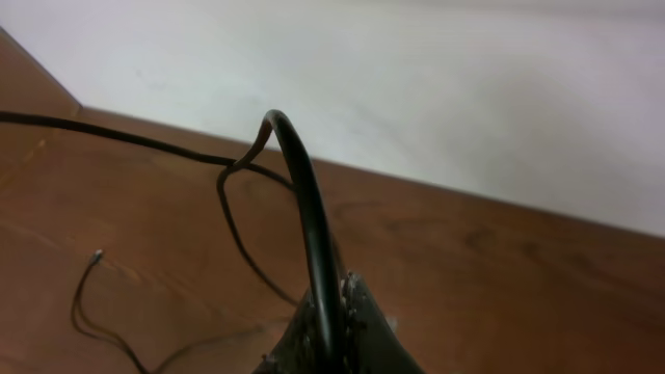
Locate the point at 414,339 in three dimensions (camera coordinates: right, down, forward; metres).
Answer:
(0.129, 0.234, 0.512)

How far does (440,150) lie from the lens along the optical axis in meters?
0.562

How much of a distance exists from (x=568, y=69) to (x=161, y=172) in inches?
30.45

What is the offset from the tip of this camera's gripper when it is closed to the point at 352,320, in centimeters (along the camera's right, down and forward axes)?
(0.5, -0.7, -2.6)

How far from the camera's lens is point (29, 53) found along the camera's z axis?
31.08 inches

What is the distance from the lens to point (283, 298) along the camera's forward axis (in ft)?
1.890

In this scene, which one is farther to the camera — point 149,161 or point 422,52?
point 149,161

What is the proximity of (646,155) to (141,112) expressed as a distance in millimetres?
976

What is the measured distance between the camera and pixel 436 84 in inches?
17.87

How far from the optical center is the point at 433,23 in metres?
0.383

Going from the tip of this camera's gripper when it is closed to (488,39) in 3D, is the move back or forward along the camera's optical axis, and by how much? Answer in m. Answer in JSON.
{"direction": "forward", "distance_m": 0.283}

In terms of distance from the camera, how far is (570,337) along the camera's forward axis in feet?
1.576

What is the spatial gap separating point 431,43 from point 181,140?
638mm

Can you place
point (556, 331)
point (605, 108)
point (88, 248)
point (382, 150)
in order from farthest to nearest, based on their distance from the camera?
1. point (88, 248)
2. point (382, 150)
3. point (556, 331)
4. point (605, 108)

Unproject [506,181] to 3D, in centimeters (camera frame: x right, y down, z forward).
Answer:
(30.0, -0.7, 56.9)

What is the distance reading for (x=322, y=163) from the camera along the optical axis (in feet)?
2.343

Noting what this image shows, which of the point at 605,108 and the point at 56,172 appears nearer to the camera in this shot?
the point at 605,108

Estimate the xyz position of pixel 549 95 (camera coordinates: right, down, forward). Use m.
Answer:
(0.269, -0.111, 0.409)

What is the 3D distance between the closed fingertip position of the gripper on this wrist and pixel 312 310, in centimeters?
2.3

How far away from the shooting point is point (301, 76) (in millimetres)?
529

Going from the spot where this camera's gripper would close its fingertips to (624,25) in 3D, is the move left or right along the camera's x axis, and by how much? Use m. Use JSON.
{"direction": "right", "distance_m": 0.285}

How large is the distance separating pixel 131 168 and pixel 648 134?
0.943 metres

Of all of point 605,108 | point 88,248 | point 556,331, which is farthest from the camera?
point 88,248

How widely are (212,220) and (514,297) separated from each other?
55.9 centimetres

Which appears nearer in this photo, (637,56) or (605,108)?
(637,56)

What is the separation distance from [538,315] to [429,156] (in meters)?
0.295

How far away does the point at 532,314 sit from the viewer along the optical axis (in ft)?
1.654
